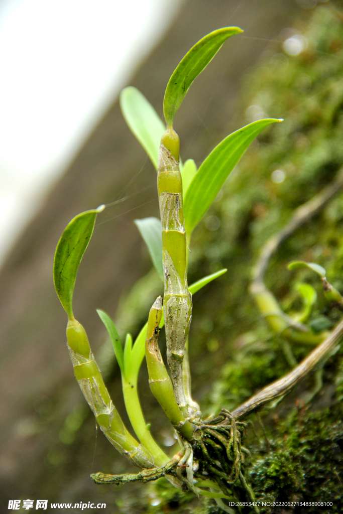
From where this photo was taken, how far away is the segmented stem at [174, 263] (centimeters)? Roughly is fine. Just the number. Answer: 7
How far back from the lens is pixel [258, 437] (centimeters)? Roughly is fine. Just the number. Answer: 8
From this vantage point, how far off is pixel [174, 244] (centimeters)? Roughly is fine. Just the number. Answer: 7
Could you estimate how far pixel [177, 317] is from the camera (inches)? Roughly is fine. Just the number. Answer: 3
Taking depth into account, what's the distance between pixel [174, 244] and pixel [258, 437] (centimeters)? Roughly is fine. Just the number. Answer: 5
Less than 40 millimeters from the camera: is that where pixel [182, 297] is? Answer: no
